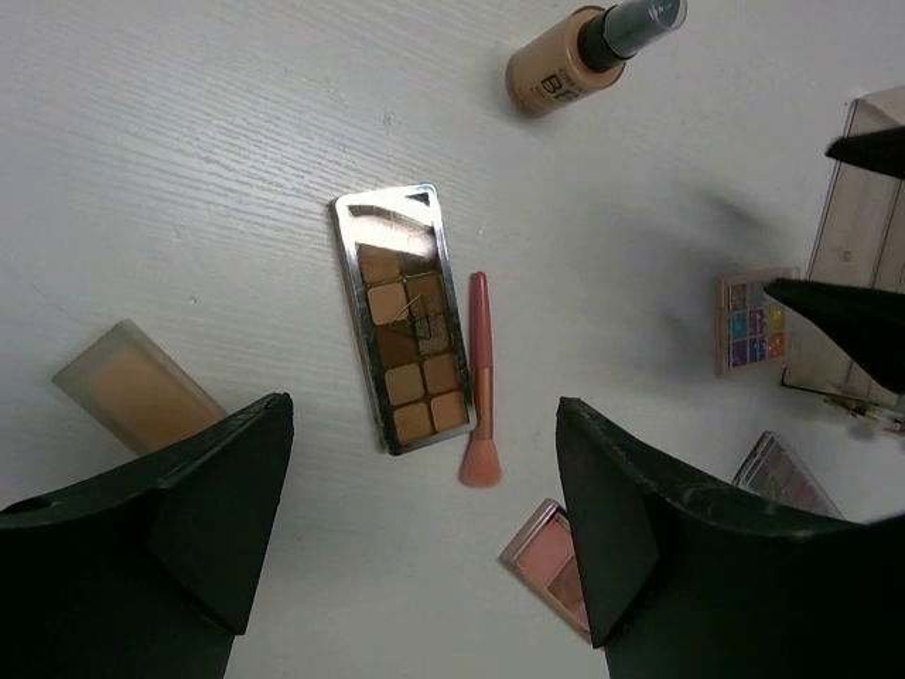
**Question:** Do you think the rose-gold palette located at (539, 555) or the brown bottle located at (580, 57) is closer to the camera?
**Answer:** the brown bottle

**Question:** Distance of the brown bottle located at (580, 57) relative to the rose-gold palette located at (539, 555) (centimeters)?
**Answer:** 27 cm

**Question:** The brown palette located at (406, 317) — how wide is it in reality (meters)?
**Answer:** 0.05 m

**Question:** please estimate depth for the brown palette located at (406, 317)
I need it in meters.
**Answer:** 0.28 m

